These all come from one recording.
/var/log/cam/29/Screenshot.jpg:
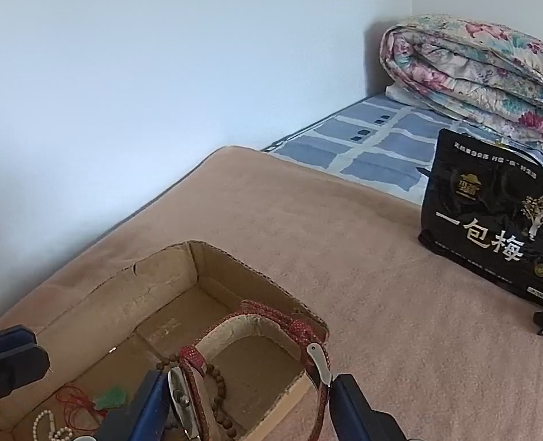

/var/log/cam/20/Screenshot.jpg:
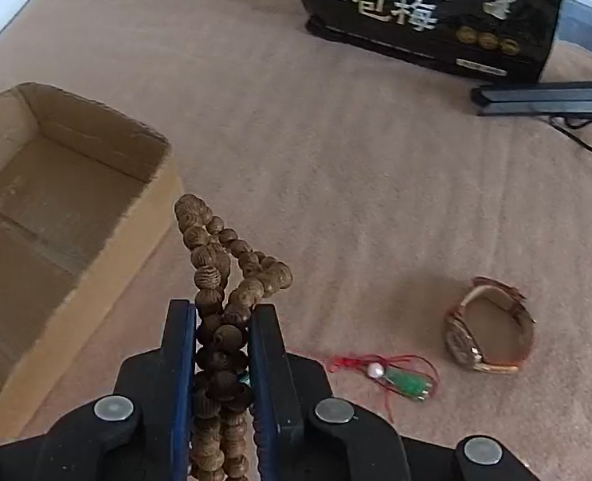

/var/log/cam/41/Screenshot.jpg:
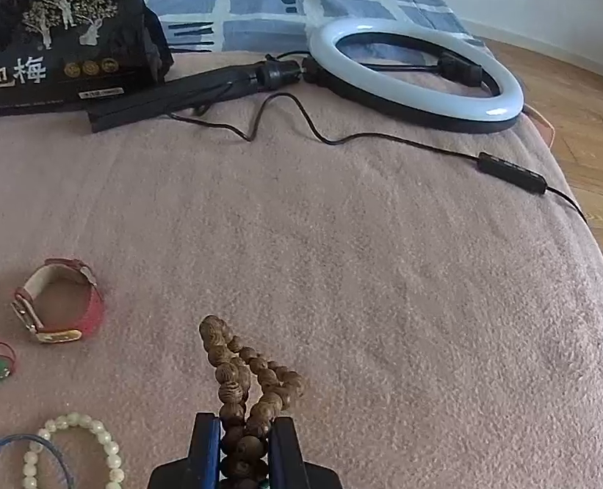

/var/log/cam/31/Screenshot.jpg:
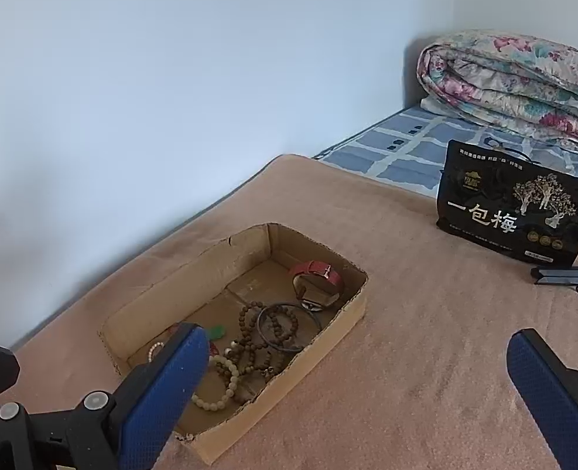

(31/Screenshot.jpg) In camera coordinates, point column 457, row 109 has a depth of 102.6 centimeters.
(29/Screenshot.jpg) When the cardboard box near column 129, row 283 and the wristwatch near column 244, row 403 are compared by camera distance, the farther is the cardboard box.
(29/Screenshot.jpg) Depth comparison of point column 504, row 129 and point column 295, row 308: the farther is point column 504, row 129.
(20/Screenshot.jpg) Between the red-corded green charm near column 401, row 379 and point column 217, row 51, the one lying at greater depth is point column 217, row 51.
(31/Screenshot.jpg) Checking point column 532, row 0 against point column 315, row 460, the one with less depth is point column 315, row 460.
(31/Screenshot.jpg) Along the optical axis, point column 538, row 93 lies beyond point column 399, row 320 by 44.2 centimeters.
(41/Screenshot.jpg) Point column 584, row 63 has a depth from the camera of 149.4 centimeters.
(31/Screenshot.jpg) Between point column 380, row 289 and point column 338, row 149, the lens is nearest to point column 380, row 289.
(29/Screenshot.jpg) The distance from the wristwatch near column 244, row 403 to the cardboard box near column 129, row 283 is 14.4 centimeters.
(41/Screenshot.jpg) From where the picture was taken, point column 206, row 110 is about 40.9 centimeters away.
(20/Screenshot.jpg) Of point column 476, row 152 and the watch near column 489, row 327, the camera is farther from point column 476, row 152.
